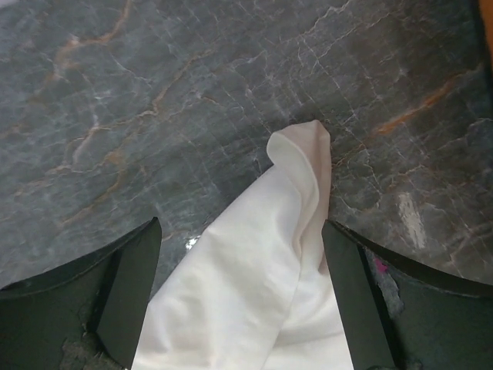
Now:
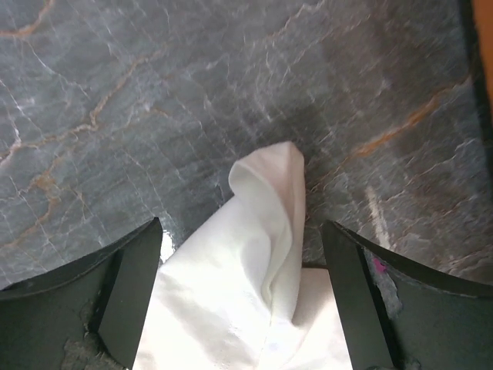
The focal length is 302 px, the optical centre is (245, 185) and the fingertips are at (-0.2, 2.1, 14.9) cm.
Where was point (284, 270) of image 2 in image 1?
[312, 226]
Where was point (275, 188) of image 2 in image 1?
[306, 154]
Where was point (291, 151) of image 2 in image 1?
[319, 127]
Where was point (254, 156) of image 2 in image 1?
[288, 129]
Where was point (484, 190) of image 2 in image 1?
out of view
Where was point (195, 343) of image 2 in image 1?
[234, 294]
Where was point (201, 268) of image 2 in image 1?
[241, 227]
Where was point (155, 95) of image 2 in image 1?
[206, 85]
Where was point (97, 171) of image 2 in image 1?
[157, 148]
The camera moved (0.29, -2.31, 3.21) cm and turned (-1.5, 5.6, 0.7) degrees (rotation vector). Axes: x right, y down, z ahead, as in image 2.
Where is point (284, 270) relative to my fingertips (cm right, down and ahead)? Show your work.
Match in image 1: (312, 226)
Lens distortion: small
Corrected for the turn = (312, 226) rotated by (1.5, -5.6, -0.7) degrees = (282, 217)
Disparity in y = 217 - 270 = -53 px
Pixels from centre = 217 - 185 = 32 px
Depth = (focal length * move down - pixels from centre * move ahead) / disparity = (302 * (-2.31) - 32 * 3.21) / (-53) = (-697.62 - 102.72) / (-53) = -800.34 / (-53) = 15.1 cm
Right of the camera = (x - centre x) * depth / focal length = (284 - 245) * 15.1 / 302 = 1.9 cm
Down from the camera = (y - centre y) * depth / focal length = (270 - 185) * 15.1 / 302 = 4.2 cm
From the fingertips = (right, down, depth) - fingertips = (1.9, 4.2, 15.1) - (-0.2, 2.1, 14.9) = (2.1, 2.1, 0.2) cm
Between the fingers? maybe
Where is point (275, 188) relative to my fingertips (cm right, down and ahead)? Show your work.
Match in image 1: (306, 154)
Lens distortion: small
Corrected for the turn = (306, 154) rotated by (1.5, -5.6, -0.7) degrees = (275, 146)
Disparity in y = 146 - 188 = -42 px
Pixels from centre = 146 - 185 = -39 px
Depth = (focal length * move down - pixels from centre * move ahead) / disparity = (302 * (-2.31) - (-39) * 3.21) / (-42) = (-697.62 - (-125.19)) / (-42) = -572.43 / (-42) = 13.6 cm
Right of the camera = (x - centre x) * depth / focal length = (275 - 245) * 13.6 / 302 = 1.4 cm
Down from the camera = (y - centre y) * depth / focal length = (188 - 185) * 13.6 / 302 = 0.1 cm
From the fingertips = (right, down, depth) - fingertips = (1.4, 0.1, 13.6) - (-0.2, 2.1, 14.9) = (1.6, -2.0, -1.3) cm
Between the fingers? no
